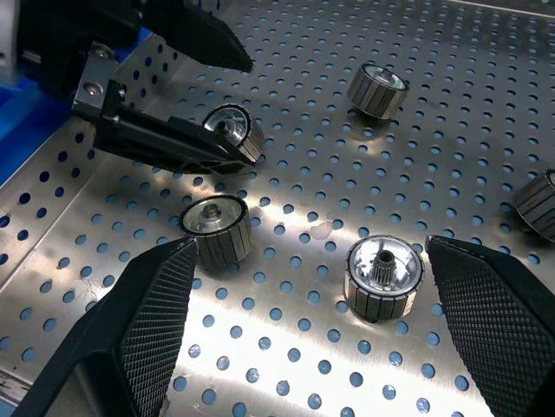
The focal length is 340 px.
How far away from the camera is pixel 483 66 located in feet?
1.02

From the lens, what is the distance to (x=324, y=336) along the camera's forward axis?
184mm

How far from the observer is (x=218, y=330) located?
18.5cm

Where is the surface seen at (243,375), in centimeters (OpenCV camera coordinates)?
(-1.6, 8.5, 17.4)

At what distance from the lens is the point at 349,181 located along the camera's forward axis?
0.24 m

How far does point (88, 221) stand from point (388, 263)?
0.600 feet

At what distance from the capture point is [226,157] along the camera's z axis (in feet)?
0.64

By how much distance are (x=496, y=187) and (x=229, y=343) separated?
20.9 cm

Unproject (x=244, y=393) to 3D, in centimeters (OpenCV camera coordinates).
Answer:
(-1.4, 9.1, 17.0)

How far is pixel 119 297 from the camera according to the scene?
0.07 m

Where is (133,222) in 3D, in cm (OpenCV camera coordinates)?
(-8.9, 0.9, 21.9)

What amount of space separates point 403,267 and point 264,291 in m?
0.08

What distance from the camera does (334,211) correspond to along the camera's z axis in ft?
0.74

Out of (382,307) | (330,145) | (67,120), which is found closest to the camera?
(382,307)

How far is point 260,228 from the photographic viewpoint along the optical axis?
21.9cm

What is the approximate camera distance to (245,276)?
201 millimetres

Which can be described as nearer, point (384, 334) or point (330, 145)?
point (384, 334)

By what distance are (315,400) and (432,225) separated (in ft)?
0.43

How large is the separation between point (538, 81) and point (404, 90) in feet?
0.50

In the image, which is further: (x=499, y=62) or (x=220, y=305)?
(x=499, y=62)

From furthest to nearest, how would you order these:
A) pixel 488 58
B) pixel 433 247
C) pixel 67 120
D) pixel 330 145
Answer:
pixel 488 58
pixel 330 145
pixel 67 120
pixel 433 247

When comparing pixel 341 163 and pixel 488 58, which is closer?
pixel 341 163

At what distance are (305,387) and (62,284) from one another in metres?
0.15
